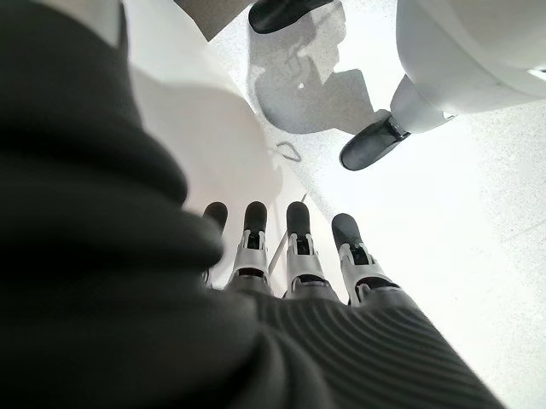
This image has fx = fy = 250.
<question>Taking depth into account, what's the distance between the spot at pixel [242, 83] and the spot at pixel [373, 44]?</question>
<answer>I get 27.7 centimeters.</answer>
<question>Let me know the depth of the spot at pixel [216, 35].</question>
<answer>57.5 centimeters.</answer>
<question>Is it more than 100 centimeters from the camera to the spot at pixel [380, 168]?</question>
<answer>No.</answer>
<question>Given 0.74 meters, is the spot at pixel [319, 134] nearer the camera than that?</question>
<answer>Yes.</answer>
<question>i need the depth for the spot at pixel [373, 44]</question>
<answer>Somewhere near 50.4 centimeters.</answer>
